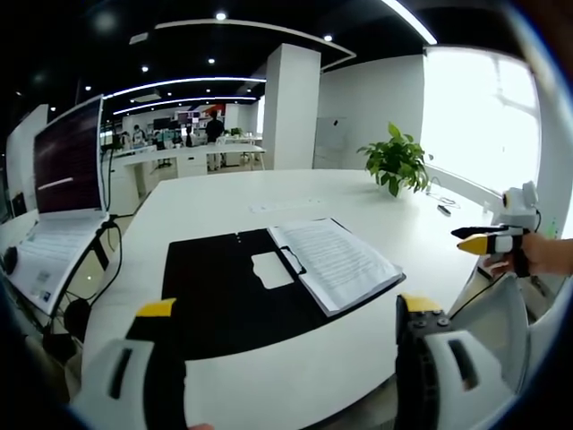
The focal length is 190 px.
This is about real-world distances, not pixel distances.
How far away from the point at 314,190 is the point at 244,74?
5.42m

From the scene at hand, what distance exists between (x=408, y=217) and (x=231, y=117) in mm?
7192

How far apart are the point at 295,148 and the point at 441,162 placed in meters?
2.28

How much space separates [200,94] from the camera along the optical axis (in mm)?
5200

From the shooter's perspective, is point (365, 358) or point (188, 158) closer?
point (365, 358)

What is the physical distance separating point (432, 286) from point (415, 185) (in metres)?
0.73

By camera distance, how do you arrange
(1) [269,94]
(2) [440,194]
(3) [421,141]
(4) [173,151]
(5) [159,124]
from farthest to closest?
(5) [159,124] > (1) [269,94] > (4) [173,151] > (3) [421,141] > (2) [440,194]

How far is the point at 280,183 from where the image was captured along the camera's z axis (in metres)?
0.95

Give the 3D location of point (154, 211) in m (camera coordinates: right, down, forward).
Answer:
(-0.500, -0.011, 0.573)

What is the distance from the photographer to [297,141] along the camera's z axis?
2.97 m

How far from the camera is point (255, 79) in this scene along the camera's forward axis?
13.762ft

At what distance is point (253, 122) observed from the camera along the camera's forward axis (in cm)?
651.3

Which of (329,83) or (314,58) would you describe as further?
(329,83)

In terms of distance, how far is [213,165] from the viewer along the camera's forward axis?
14.644 ft

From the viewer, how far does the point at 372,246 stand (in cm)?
46.8

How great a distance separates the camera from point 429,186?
115.2 centimetres

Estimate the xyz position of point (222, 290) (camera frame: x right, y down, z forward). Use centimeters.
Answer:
(-12.1, 13.8, 30.9)

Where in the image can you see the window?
(475, 117)
